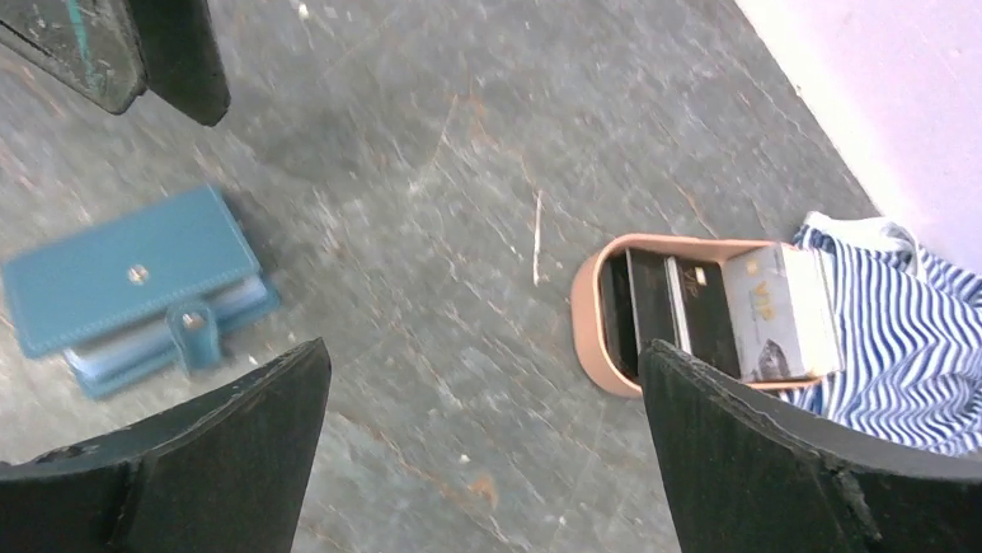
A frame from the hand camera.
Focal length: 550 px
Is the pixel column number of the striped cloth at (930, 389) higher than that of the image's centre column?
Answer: Yes
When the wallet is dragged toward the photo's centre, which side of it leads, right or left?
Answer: Right
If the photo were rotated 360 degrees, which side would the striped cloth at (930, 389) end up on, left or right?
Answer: Right
